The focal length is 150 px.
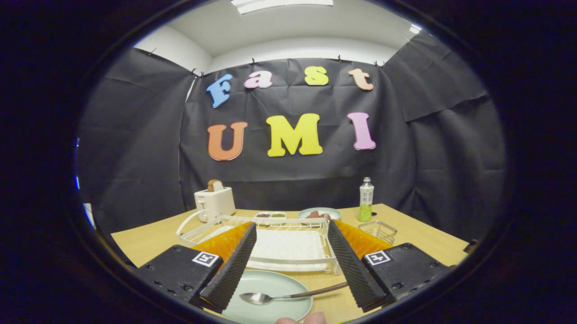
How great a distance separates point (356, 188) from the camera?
86.5 centimetres

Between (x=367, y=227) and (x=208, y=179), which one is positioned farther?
(x=208, y=179)

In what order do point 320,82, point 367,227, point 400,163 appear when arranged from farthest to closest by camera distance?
point 320,82 → point 400,163 → point 367,227

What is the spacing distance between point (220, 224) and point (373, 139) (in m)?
1.064

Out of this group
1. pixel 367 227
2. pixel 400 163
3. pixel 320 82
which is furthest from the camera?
pixel 320 82

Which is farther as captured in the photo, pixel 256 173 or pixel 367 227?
pixel 256 173

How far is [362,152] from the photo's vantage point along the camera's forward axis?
34.64 inches

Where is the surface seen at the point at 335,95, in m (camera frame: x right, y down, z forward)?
(0.315, -0.593, 0.927)

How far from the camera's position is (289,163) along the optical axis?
0.892 meters

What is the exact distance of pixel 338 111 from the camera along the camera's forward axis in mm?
915

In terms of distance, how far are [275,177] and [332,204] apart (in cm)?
40.0

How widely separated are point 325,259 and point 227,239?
0.208 metres

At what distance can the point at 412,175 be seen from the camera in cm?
80.4

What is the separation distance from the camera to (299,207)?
865mm

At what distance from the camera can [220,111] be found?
3.024 ft

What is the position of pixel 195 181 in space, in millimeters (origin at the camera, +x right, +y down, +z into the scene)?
(-715, 143, 894)

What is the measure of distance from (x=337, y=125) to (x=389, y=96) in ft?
2.005

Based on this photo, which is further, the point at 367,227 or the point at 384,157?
the point at 384,157

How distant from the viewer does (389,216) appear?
0.508 meters

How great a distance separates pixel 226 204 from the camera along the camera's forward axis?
2.100 ft

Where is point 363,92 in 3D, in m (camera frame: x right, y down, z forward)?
(0.554, -0.666, 0.908)

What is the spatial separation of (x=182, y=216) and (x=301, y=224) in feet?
2.056

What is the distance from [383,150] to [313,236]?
0.818m
